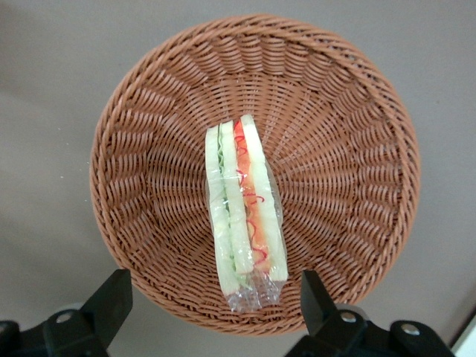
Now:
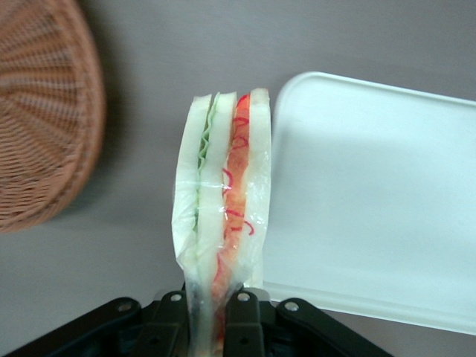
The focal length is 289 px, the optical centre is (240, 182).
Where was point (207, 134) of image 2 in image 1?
moved
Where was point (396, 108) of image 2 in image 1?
out of view
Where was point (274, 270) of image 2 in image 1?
out of view
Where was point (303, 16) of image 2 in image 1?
out of view
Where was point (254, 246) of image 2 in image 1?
moved
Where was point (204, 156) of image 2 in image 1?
moved
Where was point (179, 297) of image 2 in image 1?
on the gripper
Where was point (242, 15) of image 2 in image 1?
out of view
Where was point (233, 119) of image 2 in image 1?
moved
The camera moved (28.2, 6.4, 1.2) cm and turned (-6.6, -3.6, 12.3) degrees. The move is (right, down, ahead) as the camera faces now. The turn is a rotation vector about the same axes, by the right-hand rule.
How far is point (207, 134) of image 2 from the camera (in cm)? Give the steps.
In image 1: it moved, so can't triangulate
Estimated depth: about 15.4 cm
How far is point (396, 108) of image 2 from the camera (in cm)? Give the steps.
In image 1: out of view, so can't triangulate
Estimated depth: about 28.1 cm
